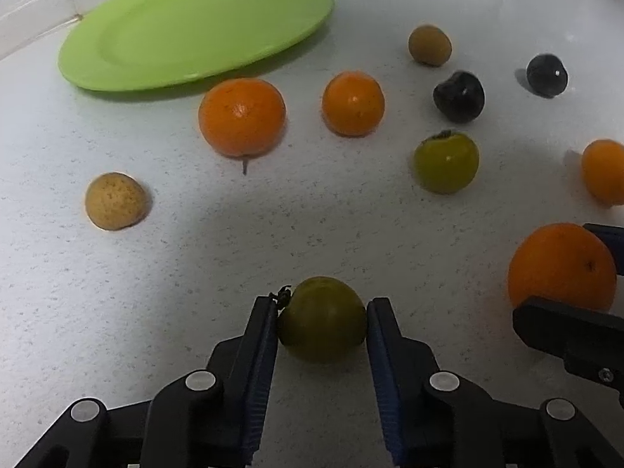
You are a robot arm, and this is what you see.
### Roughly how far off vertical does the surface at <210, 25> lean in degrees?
90

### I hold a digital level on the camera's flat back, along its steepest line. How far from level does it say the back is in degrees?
33

